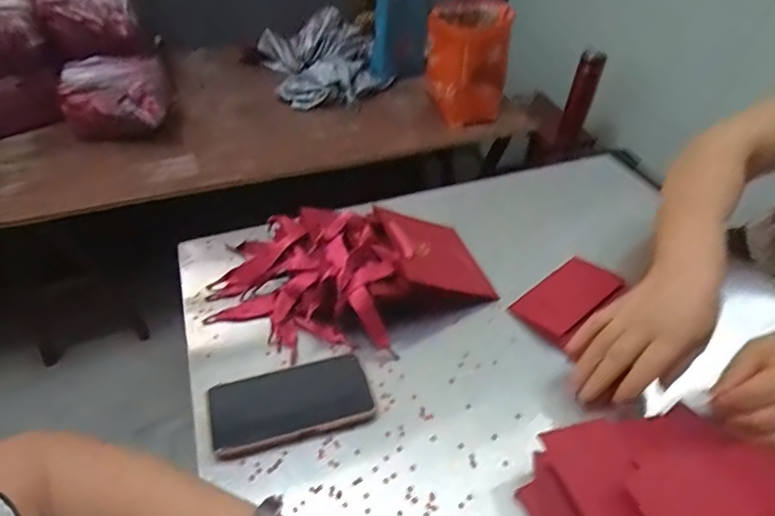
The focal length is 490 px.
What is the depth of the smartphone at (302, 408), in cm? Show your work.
Edges: (209, 425), (369, 387)
True span across the line of sight: about 16.6 cm
Span in the image = sqrt((369 - 209)^2 + (425 - 387)^2) = 164 px
Depth = focal length * true span / span in the image = 490 * 16.6 / 164 = 49.6 cm
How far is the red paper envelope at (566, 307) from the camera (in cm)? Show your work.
Edges: (534, 330), (602, 267)
True span across the line of sight: about 11.1 cm
Span in the image = sqrt((602 - 534)^2 + (330 - 267)^2) = 93 px
Depth = focal length * true span / span in the image = 490 * 11.1 / 93 = 58.5 cm
